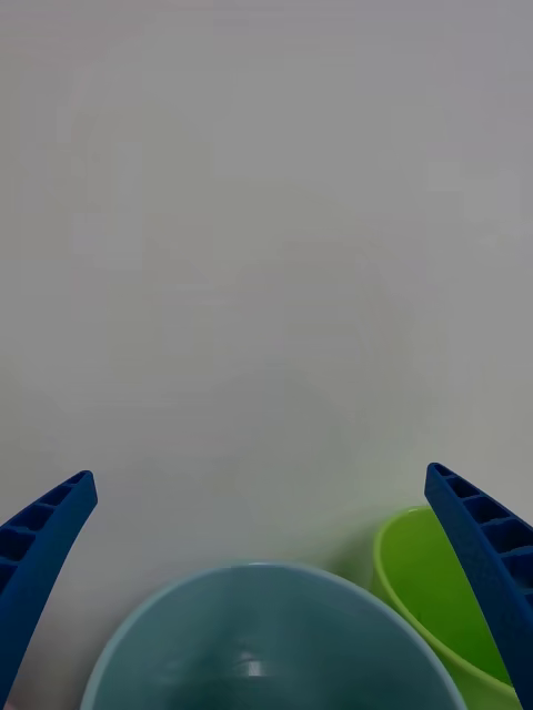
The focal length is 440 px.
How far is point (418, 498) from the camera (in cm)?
35.7
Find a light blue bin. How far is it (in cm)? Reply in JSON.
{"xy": [247, 637], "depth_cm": 25.9}
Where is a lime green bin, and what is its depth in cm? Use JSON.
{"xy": [413, 563], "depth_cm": 34.4}
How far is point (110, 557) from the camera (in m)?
0.24
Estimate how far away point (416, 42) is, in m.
0.28
